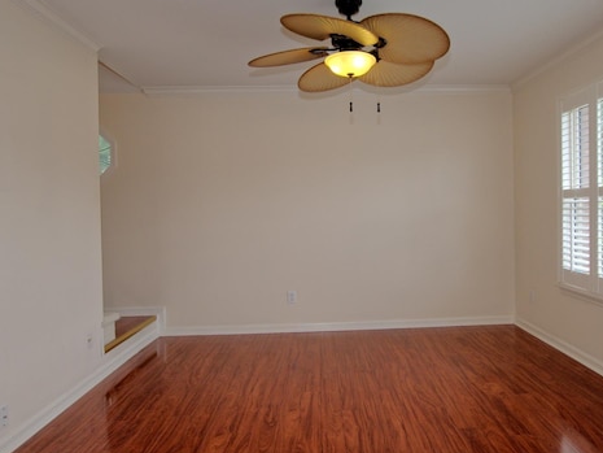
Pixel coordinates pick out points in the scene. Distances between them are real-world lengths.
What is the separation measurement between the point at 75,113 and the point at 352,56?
2.16 metres

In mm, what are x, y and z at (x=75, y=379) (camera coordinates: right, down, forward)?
(-1592, 1089, 3014)

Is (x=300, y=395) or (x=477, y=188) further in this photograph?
(x=477, y=188)

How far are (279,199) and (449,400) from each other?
2.57 m

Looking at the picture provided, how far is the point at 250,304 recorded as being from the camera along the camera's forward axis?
4.34 meters

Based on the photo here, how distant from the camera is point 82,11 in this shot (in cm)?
269

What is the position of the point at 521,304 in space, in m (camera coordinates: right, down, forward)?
(2.42, 0.85, 4.06)

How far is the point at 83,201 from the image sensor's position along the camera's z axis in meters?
3.08

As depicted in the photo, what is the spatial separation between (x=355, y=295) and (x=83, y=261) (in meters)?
2.57

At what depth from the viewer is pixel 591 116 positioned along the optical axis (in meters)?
2.81

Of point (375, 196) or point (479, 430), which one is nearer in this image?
point (479, 430)

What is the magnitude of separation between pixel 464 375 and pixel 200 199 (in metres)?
3.10

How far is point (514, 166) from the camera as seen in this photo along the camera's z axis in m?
4.13

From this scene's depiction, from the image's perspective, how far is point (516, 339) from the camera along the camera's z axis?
12.2 ft

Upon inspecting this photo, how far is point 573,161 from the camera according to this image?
307 centimetres

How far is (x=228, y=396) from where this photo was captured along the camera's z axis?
2891 mm

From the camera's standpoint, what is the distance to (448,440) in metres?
2.16

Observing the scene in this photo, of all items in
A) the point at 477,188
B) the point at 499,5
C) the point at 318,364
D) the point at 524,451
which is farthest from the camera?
the point at 477,188

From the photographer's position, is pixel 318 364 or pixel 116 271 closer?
pixel 318 364

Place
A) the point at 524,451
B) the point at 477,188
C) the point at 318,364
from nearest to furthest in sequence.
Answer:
the point at 524,451 < the point at 318,364 < the point at 477,188

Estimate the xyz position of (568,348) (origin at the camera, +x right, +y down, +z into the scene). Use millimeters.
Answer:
(2348, 1070, 3221)

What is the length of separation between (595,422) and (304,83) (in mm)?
2764

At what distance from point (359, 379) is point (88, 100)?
117 inches
